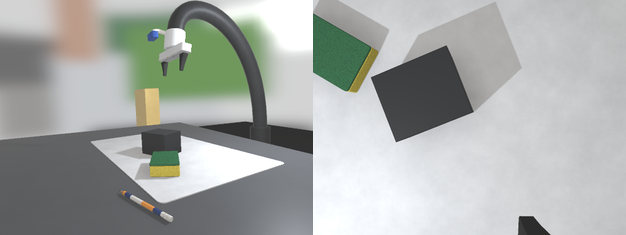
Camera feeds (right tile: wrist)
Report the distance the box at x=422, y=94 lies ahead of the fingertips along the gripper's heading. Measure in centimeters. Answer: roughly 20.6 centimeters
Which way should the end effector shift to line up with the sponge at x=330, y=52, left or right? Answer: left
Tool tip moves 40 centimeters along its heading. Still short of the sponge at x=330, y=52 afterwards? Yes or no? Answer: no
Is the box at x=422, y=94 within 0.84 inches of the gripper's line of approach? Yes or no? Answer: no
